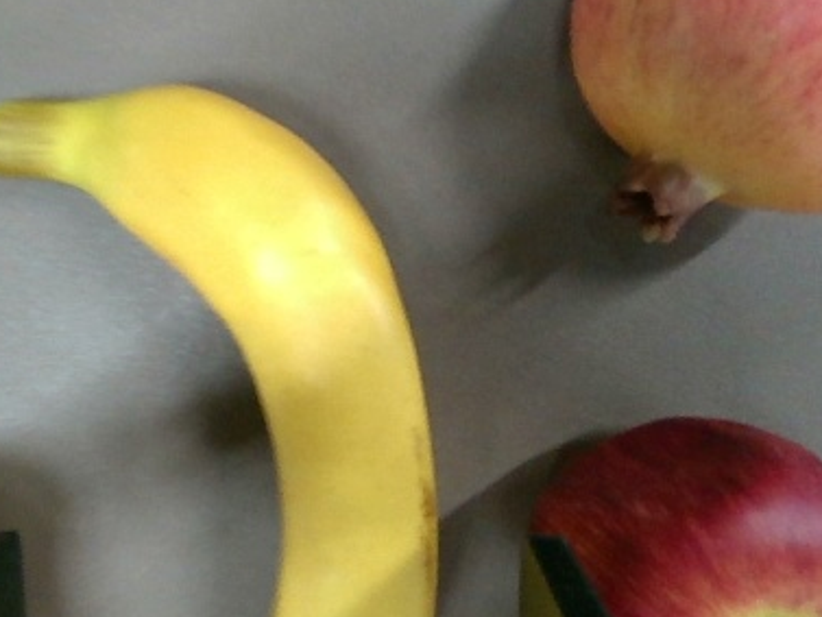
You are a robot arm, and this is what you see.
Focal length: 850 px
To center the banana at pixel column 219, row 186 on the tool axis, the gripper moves 0.4in left and 3.0in up.
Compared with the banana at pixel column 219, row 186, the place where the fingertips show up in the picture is lower.
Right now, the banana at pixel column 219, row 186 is 3.0in from the gripper tips.
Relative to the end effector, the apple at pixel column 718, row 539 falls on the right.
